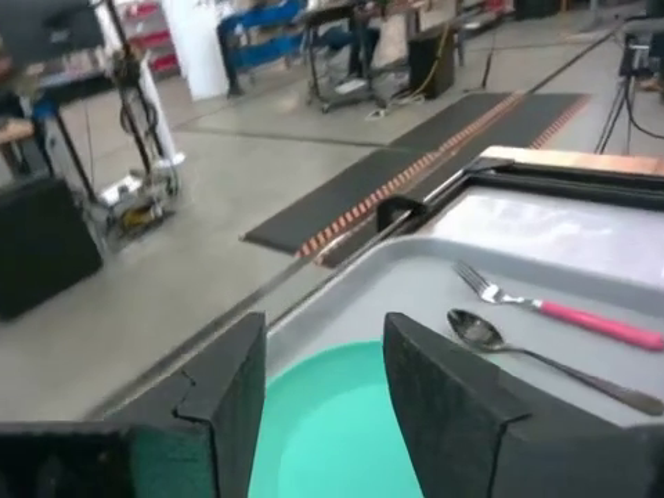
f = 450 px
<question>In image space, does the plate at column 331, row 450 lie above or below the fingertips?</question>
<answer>below</answer>
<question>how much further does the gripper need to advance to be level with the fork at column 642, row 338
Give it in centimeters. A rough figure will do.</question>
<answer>24 centimeters</answer>
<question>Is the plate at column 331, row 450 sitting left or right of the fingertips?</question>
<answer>right</answer>
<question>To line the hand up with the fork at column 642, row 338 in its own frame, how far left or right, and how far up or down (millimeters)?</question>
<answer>right: 298 millimeters, down: 144 millimeters</answer>
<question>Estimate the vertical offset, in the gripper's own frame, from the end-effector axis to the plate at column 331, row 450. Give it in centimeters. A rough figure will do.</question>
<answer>down: 21 centimeters</answer>
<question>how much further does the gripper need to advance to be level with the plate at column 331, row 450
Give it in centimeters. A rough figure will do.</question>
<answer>18 centimeters</answer>
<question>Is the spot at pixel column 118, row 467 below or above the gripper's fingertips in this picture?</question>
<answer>below</answer>
